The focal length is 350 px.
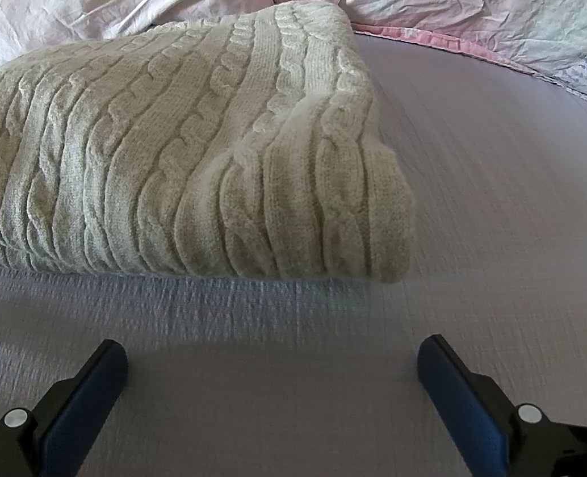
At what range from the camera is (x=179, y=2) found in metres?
0.258

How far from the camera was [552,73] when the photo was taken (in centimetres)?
27.0

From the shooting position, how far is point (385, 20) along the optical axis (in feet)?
0.919

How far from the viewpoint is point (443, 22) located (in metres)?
0.271

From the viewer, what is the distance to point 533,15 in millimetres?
230

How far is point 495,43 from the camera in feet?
0.894

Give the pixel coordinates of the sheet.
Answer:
(529, 242)

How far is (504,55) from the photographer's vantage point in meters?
0.276

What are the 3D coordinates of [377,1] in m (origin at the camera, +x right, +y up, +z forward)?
(0.082, 0.221, 0.268)

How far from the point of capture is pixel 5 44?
254 mm
